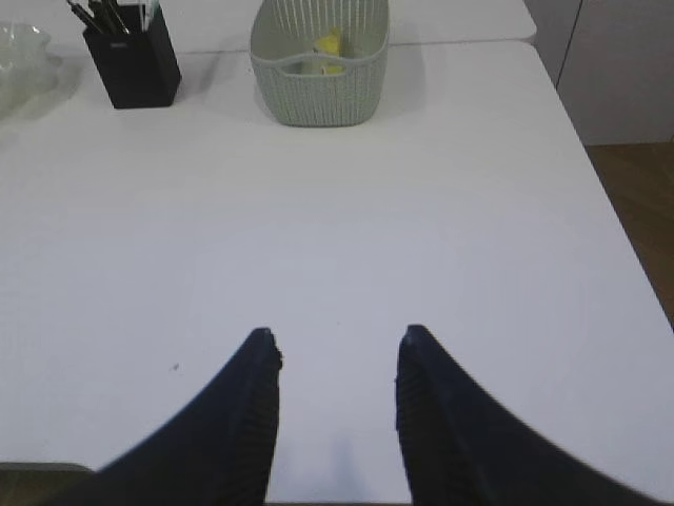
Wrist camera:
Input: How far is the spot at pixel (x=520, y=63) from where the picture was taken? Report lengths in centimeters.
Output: around 67.9 cm
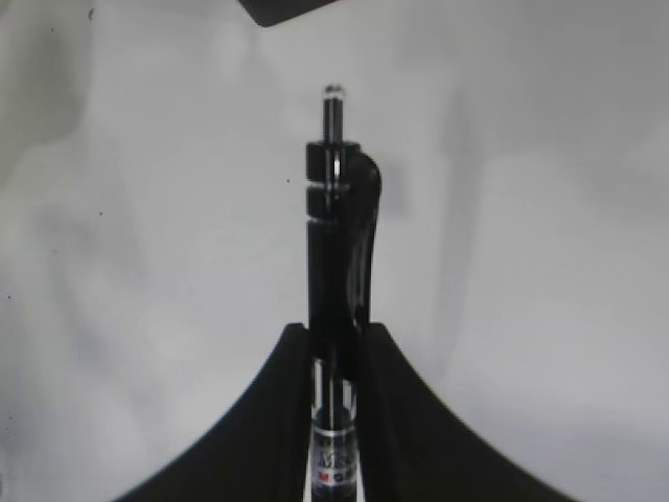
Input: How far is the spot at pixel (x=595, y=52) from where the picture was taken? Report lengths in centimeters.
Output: around 19.7 cm
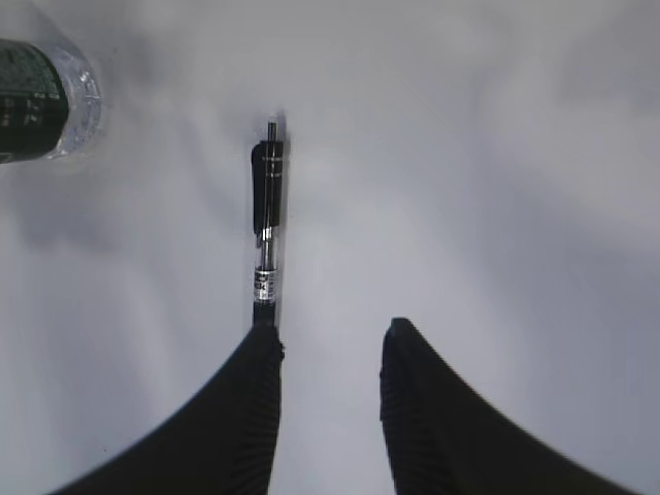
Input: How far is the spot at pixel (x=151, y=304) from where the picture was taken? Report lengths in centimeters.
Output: around 30.1 cm
